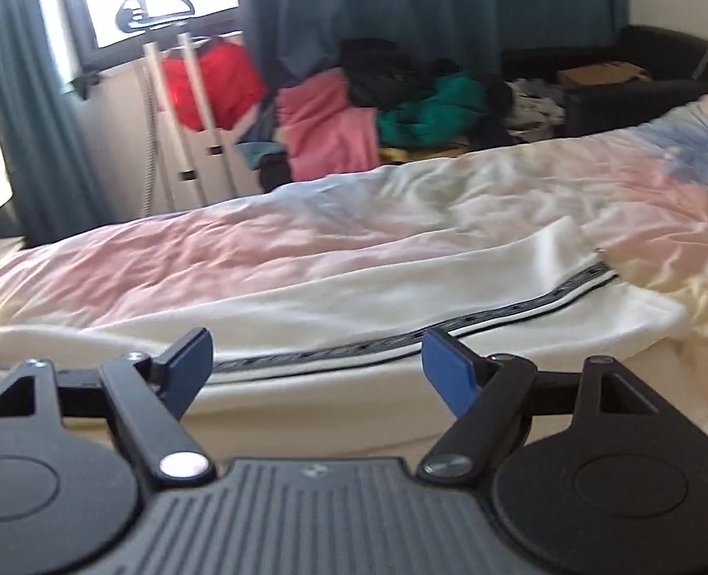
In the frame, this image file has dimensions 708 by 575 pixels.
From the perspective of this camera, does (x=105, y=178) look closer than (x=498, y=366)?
No

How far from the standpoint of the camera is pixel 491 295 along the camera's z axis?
0.450m

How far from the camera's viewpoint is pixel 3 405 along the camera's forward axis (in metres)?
0.064

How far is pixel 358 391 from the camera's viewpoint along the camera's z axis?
0.322 m

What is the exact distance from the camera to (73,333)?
1.359ft

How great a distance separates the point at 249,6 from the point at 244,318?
4.251 feet

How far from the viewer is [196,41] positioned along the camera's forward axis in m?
1.151

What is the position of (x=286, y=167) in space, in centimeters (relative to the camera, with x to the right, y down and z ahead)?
(-20.2, -35.9, 130.2)

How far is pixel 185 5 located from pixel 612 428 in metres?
1.441

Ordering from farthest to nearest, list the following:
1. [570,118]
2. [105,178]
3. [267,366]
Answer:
[105,178], [570,118], [267,366]

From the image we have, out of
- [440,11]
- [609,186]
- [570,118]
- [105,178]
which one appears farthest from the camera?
[105,178]

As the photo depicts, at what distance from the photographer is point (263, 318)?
449 millimetres

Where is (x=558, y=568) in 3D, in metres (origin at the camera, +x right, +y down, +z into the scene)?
(0.025, 0.034, 0.042)

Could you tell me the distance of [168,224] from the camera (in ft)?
2.085

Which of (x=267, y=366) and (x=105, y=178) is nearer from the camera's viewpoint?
(x=267, y=366)

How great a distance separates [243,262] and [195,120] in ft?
2.905

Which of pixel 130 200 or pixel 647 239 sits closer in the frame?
pixel 647 239

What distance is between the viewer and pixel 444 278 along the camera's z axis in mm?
477

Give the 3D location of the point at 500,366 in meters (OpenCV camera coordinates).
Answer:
(0.033, 0.018, 0.096)

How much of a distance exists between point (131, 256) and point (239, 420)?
378mm

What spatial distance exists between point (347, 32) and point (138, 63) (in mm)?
825

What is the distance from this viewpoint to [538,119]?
1.188 m

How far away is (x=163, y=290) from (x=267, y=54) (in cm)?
115.0
